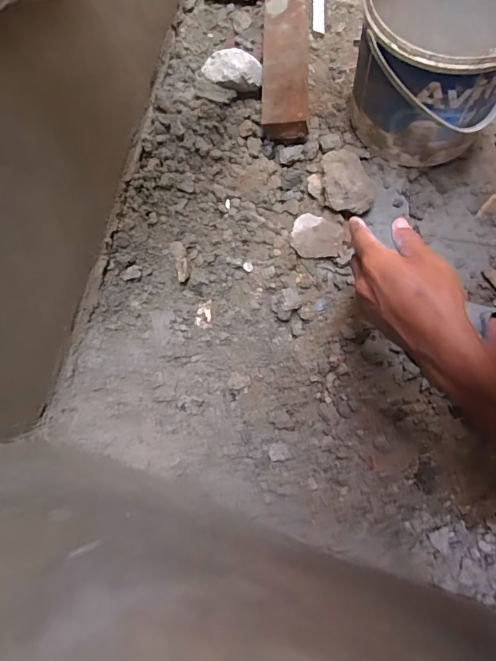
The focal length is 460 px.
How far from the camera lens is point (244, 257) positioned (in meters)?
0.56

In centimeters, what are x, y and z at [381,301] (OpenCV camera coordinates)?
(10.7, -2.6, 36.0)

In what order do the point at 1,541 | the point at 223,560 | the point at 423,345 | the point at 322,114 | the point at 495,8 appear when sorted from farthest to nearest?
the point at 322,114 → the point at 495,8 → the point at 223,560 → the point at 423,345 → the point at 1,541

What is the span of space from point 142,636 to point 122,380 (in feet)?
1.10

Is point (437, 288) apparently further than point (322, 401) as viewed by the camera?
No

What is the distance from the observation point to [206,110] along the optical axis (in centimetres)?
58.1

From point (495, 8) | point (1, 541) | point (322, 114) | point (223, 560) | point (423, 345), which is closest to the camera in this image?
point (1, 541)

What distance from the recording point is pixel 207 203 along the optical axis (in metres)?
0.57

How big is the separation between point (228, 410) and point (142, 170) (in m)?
0.32

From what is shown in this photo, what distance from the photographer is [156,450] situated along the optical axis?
54.4 centimetres

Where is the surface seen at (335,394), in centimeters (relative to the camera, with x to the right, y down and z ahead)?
(10.3, 6.6, 54.2)

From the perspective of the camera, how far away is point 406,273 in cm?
34.9

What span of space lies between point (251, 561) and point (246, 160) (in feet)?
1.45

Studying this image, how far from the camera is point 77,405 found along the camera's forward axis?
54.0 centimetres

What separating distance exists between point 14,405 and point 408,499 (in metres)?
0.41

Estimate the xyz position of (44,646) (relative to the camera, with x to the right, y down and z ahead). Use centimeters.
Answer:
(-8.2, 12.6, 22.2)

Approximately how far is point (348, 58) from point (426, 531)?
604mm

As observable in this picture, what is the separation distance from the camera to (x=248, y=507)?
1.735ft

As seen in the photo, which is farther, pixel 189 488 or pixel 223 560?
pixel 189 488

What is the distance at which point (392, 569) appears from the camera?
518 mm

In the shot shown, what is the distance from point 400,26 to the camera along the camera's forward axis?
1.616 ft

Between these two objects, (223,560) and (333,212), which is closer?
(223,560)

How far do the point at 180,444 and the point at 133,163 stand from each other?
1.147ft
